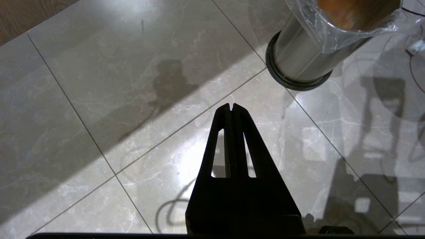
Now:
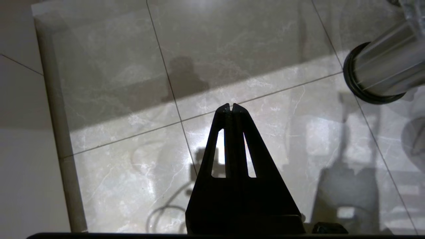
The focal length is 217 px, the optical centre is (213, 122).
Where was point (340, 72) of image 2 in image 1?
[264, 68]
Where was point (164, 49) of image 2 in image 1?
[75, 103]
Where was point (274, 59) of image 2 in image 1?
[194, 76]
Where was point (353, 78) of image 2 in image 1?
[277, 72]
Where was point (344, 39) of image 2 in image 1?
[258, 33]
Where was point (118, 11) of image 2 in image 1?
[13, 77]
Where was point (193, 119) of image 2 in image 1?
[127, 168]
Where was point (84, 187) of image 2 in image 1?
out of view
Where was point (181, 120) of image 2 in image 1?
[115, 174]
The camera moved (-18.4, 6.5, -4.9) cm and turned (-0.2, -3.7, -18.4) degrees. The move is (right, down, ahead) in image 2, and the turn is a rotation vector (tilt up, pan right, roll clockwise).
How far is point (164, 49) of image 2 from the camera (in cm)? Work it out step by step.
Match in image 1: (75, 103)
Lens distortion: small
Corrected for the turn = (75, 103) rotated by (0.2, 3.7, 18.4) degrees = (106, 64)
Disparity in x = 106 - 164 = -58 px
Pixels from centre = 106 - 213 = -107 px
Depth = (focal length * move right - pixels from centre * move ahead) / disparity = (217 * (-18.4) - (-107) * (-4.9)) / (-58) = (-3992.8 - 524.3) / (-58) = -4517.1 / (-58) = 77.9 cm
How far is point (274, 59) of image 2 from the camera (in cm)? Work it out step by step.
Match in image 1: (194, 76)
Lens distortion: small
Corrected for the turn = (194, 76) rotated by (0.2, 3.7, 18.4) degrees = (223, 74)
Disparity in x = 223 - 274 = -51 px
Pixels from centre = 223 - 213 = 10 px
Depth = (focal length * move right - pixels from centre * move ahead) / disparity = (217 * (-18.4) - 10 * (-4.9)) / (-51) = (-3992.8 - (-49)) / (-51) = -3943.8 / (-51) = 77.3 cm
